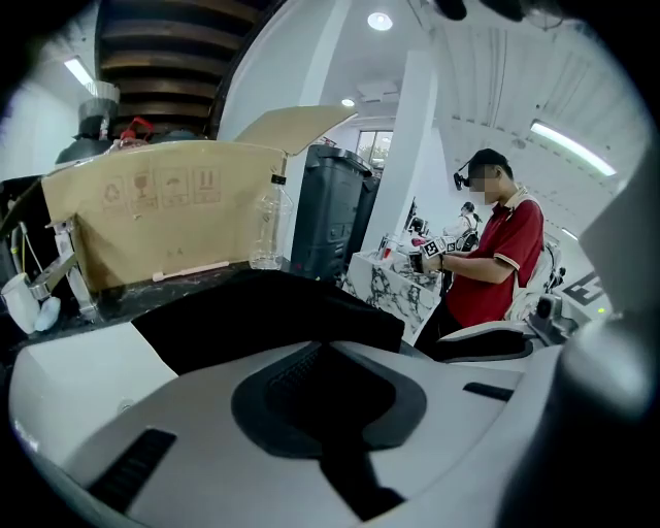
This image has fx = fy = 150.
Measured from the camera, pixel column 272, row 166 is 0.299m away.
Measured from the camera, pixel column 275, row 204 is 0.300m away.
Measured from the camera, pixel column 395, row 140 is 0.961m away.
